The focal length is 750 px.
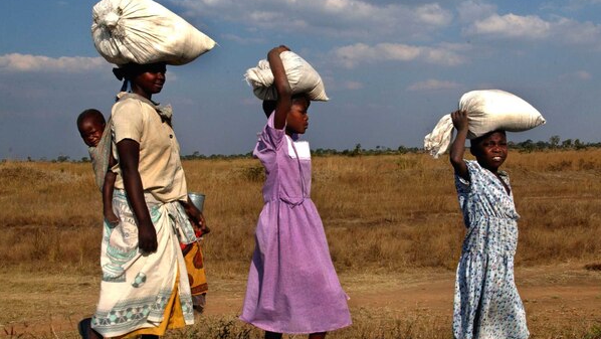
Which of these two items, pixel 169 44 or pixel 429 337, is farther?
pixel 429 337

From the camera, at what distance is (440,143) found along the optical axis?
4.03m

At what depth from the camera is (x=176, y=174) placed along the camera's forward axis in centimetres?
433

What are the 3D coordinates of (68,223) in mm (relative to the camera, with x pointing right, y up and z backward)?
(-4825, -1132, -15795)

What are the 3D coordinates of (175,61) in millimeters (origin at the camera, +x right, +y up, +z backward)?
(-699, 601, -4225)

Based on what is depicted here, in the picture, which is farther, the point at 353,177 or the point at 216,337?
the point at 353,177

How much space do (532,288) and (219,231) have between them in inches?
237

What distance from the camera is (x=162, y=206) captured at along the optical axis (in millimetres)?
4243

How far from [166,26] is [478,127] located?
5.75 ft

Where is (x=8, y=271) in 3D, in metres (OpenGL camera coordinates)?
(-4.61, -1.61, -12.01)

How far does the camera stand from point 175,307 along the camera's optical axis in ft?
14.1

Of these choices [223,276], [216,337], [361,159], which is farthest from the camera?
[361,159]

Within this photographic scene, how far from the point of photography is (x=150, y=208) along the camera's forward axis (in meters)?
4.19

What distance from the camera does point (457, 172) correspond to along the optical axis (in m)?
3.96

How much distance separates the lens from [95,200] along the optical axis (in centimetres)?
1958

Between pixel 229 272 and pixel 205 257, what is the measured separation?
1098 mm

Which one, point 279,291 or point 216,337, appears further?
point 216,337

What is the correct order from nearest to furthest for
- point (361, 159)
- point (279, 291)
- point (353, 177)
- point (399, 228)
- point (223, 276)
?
point (279, 291) → point (223, 276) → point (399, 228) → point (353, 177) → point (361, 159)

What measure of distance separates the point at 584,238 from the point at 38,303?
8900mm

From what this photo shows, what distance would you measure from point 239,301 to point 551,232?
6.52 meters

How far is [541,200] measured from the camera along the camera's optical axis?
18.6m

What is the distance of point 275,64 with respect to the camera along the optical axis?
3870 millimetres

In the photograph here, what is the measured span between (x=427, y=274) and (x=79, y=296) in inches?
201
